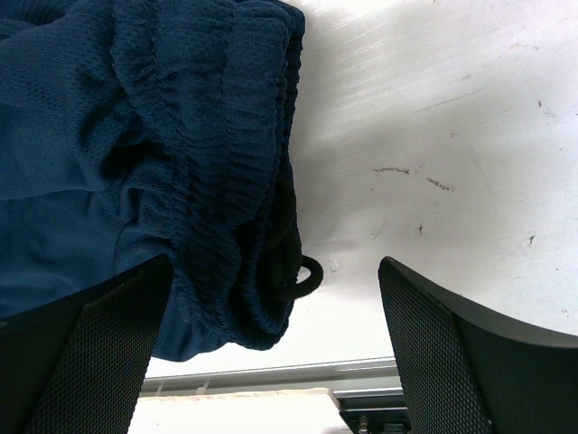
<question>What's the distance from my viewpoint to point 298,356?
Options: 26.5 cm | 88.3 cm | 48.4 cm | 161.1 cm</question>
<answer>26.5 cm</answer>
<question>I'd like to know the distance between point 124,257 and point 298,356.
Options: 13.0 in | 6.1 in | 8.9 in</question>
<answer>6.1 in</answer>
